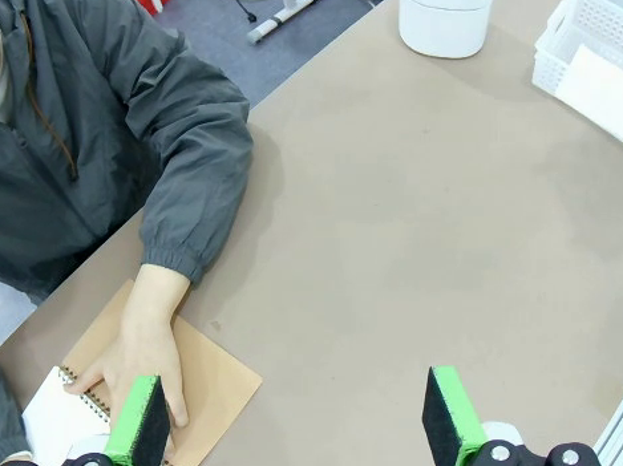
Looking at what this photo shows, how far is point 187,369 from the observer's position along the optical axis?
49.5cm

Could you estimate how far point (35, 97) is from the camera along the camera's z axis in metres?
0.471

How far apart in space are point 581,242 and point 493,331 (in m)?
0.162

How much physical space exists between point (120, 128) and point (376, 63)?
367mm

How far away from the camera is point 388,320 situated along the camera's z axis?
50.2 cm

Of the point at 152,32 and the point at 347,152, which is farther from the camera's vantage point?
the point at 347,152

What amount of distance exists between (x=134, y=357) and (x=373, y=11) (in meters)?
0.612

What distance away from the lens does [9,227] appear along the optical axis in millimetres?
524

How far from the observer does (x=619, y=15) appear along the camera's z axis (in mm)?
587

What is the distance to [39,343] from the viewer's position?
0.523 m

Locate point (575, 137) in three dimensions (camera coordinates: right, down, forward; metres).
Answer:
(0.360, -0.128, 0.577)

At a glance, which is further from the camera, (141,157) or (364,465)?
(141,157)

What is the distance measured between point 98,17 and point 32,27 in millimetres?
78

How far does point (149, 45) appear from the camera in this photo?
50.3 cm

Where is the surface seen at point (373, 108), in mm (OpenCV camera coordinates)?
(85, -166, 623)

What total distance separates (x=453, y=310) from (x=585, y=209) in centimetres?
22.1

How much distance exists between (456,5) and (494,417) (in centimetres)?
49.5

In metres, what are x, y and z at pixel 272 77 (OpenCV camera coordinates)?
(-0.150, -0.633, 1.886)

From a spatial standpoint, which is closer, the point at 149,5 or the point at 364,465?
the point at 364,465

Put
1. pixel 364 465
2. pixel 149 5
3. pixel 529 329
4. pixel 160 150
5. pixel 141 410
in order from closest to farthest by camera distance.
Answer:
1. pixel 141 410
2. pixel 364 465
3. pixel 529 329
4. pixel 160 150
5. pixel 149 5

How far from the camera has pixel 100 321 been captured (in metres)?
0.527

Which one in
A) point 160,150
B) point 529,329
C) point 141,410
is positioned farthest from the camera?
point 160,150

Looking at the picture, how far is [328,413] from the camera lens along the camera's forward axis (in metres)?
0.465
